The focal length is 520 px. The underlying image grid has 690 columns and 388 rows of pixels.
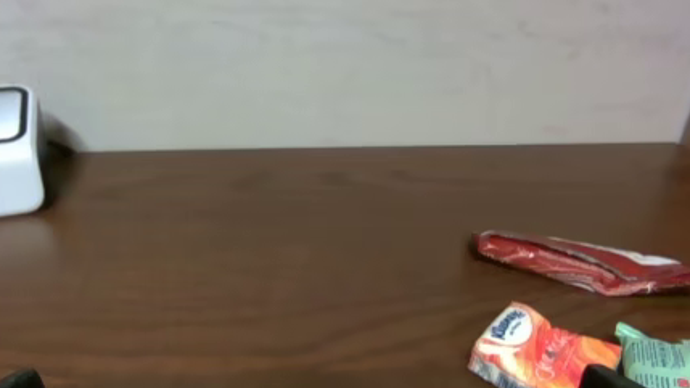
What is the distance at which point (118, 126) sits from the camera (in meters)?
0.579

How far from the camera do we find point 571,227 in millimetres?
500

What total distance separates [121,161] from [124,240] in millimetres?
168

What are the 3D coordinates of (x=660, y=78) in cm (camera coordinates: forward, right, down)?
(66.7, 38.0, -13.9)

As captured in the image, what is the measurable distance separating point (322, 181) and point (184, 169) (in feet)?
0.498

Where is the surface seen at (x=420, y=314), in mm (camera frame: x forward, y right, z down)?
(374, 53, 87)

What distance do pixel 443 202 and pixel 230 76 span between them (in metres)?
0.266

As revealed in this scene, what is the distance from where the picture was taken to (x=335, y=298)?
0.384 meters

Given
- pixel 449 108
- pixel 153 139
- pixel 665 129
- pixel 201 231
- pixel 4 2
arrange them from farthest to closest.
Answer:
1. pixel 665 129
2. pixel 449 108
3. pixel 153 139
4. pixel 4 2
5. pixel 201 231

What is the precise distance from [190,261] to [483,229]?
0.263m

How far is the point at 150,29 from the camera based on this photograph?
0.540 metres

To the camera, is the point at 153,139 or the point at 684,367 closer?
the point at 684,367

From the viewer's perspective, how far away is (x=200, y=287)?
0.384 metres

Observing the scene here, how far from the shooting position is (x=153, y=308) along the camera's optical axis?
1.181 ft

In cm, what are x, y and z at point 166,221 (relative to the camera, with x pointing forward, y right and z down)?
(46.4, -16.3, 2.5)

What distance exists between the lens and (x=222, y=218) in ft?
1.561

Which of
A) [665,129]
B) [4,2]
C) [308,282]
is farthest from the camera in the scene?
[665,129]

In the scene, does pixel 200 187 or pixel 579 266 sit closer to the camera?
pixel 579 266

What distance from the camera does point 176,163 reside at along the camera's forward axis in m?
0.573

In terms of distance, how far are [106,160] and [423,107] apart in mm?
370

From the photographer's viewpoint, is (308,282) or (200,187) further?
(200,187)

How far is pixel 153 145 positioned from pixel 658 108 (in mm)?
622

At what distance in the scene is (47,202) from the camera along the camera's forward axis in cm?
48.2
